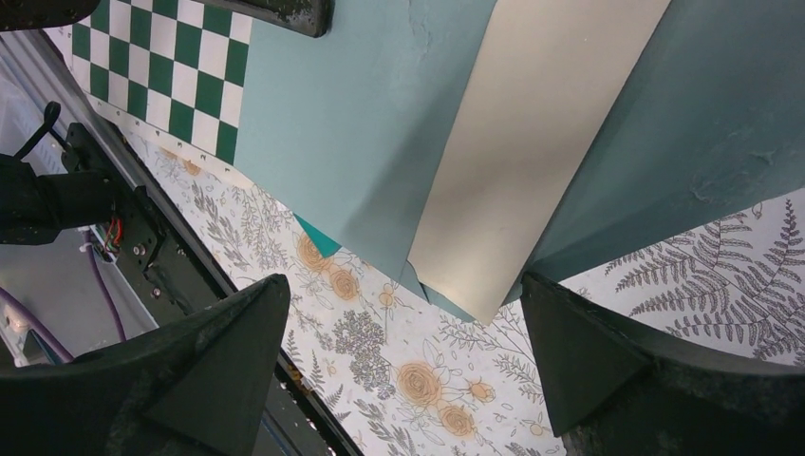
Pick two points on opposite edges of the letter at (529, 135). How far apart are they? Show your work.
Actual span ≈ 3.9 cm
Edge pixels: (462, 99), (580, 163)
Span in pixels = sqrt((580 - 462)^2 + (163 - 99)^2) = 134 px
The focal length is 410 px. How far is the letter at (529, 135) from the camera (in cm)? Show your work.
Distance from the camera = focal length * actual span / span in pixels = 410 * 3.9 / 134 = 11.9 cm
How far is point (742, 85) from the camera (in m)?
0.089
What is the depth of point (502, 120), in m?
0.120
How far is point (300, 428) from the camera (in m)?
0.427
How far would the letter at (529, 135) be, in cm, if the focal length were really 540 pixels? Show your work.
Distance from the camera = focal length * actual span / span in pixels = 540 * 3.9 / 134 = 15.7 cm
